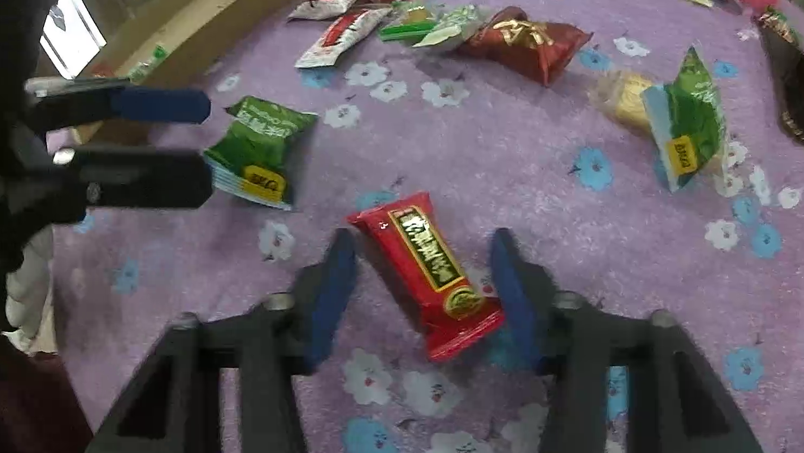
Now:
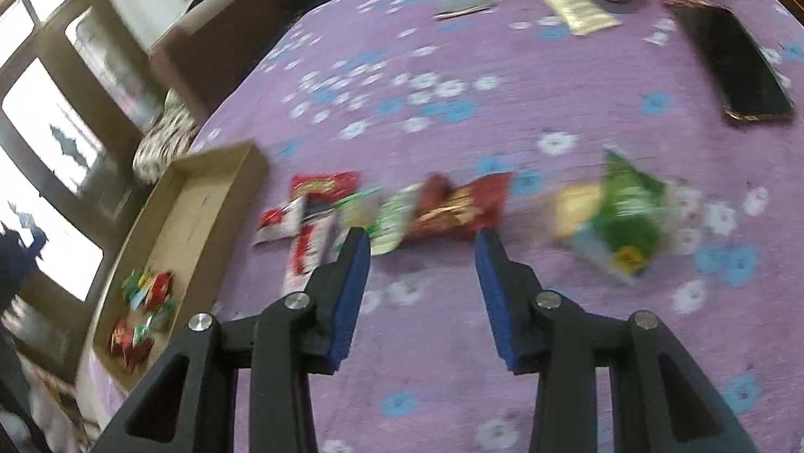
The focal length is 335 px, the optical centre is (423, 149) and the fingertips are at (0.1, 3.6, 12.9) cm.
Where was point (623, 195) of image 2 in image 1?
[696, 88]
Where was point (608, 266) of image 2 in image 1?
[661, 150]
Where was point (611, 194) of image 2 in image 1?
[685, 82]
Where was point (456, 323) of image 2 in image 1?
[483, 141]
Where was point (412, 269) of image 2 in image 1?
[455, 77]
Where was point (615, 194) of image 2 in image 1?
[688, 83]
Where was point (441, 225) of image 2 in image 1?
[507, 40]
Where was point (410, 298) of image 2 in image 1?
[443, 101]
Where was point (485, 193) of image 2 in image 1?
[558, 36]
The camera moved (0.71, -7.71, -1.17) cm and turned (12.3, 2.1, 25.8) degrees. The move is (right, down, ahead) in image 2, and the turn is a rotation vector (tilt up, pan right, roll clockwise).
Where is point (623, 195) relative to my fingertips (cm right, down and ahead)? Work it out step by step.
Same point in image 1: (696, 88)
Lens distortion: too large to triangulate
Depth by eye ~ 13.7 cm
Right of the camera ~ 9.5 cm
Down from the camera ~ 2.2 cm
Offset = (right, down, depth) - fingertips = (9.5, 2.2, 13.7) - (0.1, 3.6, 12.9) = (9.4, -1.4, 0.8) cm
Between the fingers? no
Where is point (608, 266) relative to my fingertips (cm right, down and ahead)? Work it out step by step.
Same point in image 1: (661, 150)
Lens distortion: too large to triangulate
Depth by eye ~ 13.6 cm
Right of the camera ~ 8.9 cm
Down from the camera ~ 5.6 cm
Offset = (right, down, depth) - fingertips = (8.9, 5.6, 13.6) - (0.1, 3.6, 12.9) = (8.8, 2.0, 0.7) cm
Between the fingers? no
